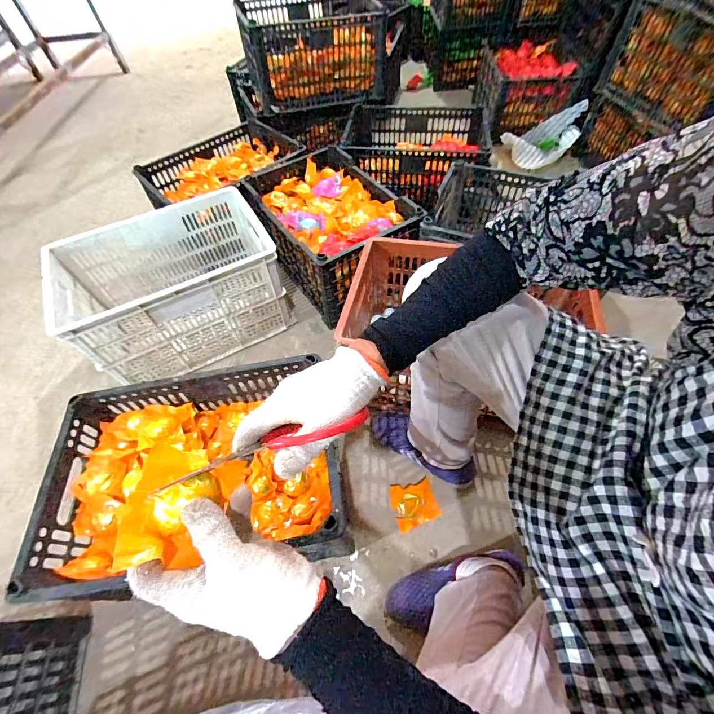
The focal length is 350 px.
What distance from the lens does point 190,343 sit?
86.0 cm

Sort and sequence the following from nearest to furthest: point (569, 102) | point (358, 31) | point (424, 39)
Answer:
point (358, 31)
point (569, 102)
point (424, 39)

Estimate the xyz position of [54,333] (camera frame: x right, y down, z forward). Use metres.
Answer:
(-0.574, -0.045, 0.668)

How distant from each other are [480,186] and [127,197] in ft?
4.322

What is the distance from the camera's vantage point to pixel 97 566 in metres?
0.537

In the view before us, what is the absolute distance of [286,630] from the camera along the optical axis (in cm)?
23.7

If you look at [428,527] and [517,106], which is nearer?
[428,527]

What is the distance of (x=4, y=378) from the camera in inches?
36.71

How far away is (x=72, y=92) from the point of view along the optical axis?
5.732 ft

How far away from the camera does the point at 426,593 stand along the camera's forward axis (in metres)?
0.577

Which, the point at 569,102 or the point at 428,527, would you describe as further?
the point at 569,102

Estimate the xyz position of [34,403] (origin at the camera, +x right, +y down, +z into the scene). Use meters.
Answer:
(-0.818, 0.118, 0.890)

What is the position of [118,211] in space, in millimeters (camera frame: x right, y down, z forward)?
(-917, -559, 1352)

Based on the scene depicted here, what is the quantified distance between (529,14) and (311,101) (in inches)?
44.29

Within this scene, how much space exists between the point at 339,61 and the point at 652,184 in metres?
1.300

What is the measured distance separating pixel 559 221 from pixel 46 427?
43.97 inches

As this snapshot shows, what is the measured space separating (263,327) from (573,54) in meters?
1.539

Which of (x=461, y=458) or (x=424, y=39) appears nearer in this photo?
(x=461, y=458)

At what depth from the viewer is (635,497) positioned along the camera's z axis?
0.322m

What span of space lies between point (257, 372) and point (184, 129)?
163.3 cm

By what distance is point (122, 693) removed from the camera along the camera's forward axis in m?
0.563

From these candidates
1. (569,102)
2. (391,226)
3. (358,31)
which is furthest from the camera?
(569,102)

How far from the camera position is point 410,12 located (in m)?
1.761
